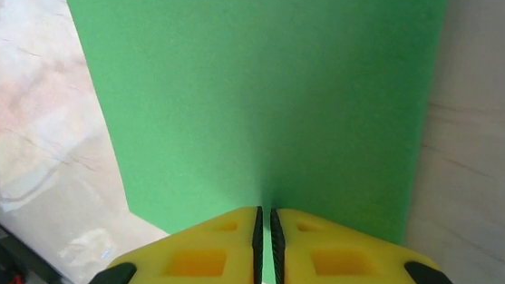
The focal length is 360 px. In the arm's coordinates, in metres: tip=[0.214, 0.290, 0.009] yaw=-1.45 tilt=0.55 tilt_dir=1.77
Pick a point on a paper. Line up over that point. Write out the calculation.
Paper: pixel (250, 34)
Spot straight below the gripper: (269, 224)
Offset right in the image ≈ -0.003 m
Offset up in the image ≈ 0.052 m
Image right, in the arm's axes = (cos(yaw), sin(yaw)) = (cos(-1.45), sin(-1.45)) = (0.121, -0.993)
Image up, in the arm's axes = (-sin(yaw), cos(yaw)) = (0.993, 0.121)
Move = offset right × image right + offset up × image up = -0.003 × (0.121, -0.993) + 0.052 × (0.993, 0.121) = (0.051, 0.009) m
Target = tip + move = (0.214, 0.290) + (0.051, 0.009) = (0.265, 0.299) m
Distance to move = √(0.051² + 0.009²) = 0.052 m
Lined up before moving (within 0.02 m)? 0.052 ≥ 0.02, so no
